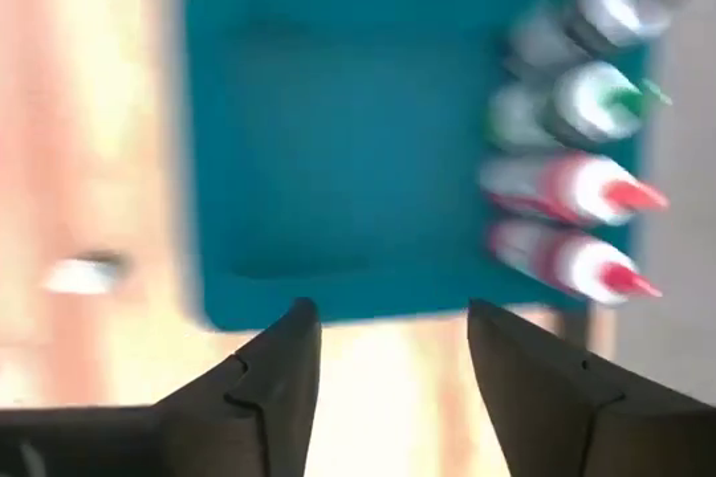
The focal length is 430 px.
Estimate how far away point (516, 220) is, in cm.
28.7
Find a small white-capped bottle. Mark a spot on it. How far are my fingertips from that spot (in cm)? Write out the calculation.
Where the fingertips would meet: at (395, 314), depth ≈ 10.9 cm
Small white-capped bottle: at (557, 256), depth ≈ 23.5 cm
Forward = object depth − fingertip depth = 23.5 − 10.9 = 12.6 cm
Right of the fingertips ≈ 10.1 cm
Down from the fingertips ≈ -1.0 cm
Total distance = √(forward² + right² + down²) = √(12.6² + 10.1² + (-1.0)²) = 16.2 cm
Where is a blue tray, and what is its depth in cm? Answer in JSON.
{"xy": [342, 86], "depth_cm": 27.3}
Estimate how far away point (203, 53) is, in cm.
23.4
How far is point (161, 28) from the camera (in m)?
0.251
